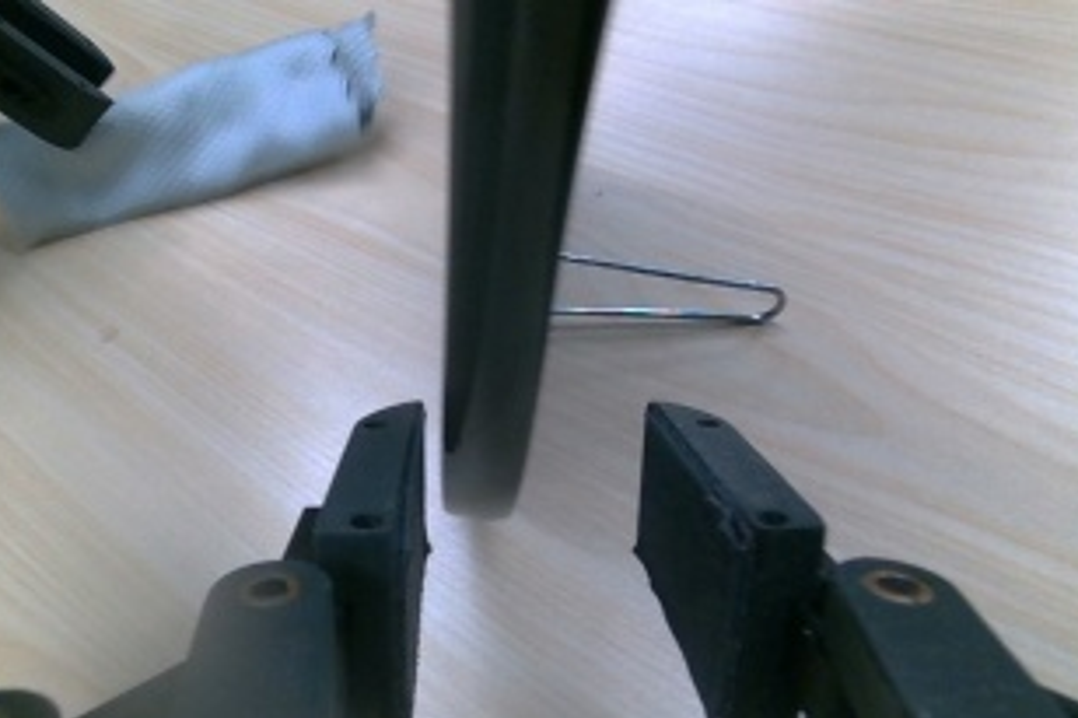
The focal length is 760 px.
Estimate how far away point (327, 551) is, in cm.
7.5
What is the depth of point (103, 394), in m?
0.225
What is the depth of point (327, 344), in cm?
22.3
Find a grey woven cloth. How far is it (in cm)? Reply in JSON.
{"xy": [260, 113], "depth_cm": 25.9}
